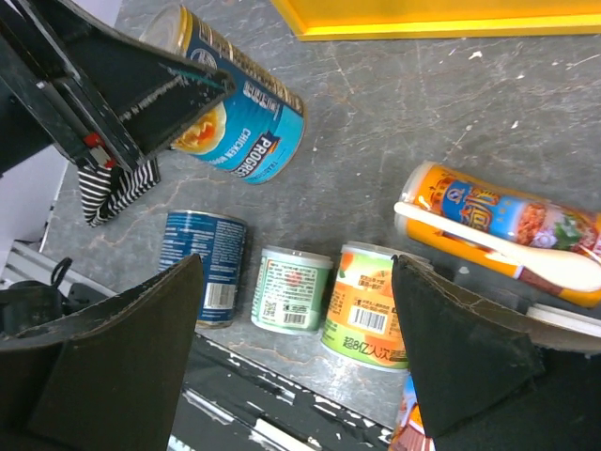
Input: Looking at a transparency of this image from its reverse side, is the spoon @ column 568, row 270 to the left or right? Answer in JSON.
Output: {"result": "left"}
Input: To get the orange can @ column 522, row 218 out of the picture by the longest sideways route, do I slide it right or left? Answer in JSON.
Output: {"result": "left"}
